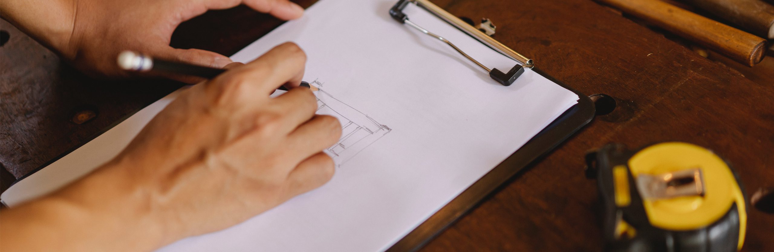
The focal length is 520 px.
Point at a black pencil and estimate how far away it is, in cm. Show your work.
Position in the image: (173, 67)
Endpoints: (118, 58), (317, 89)
Span in pixels = √((317 − 118)² + (89 − 58)²) = 201 px
Physical span ≈ 15.5 cm
Distance = focal length × physical span ÷ span in pixels = 520 × 15.5 ÷ 201 = 40.1 cm
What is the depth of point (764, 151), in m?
0.45
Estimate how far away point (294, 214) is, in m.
0.46
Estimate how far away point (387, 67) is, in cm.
55.4
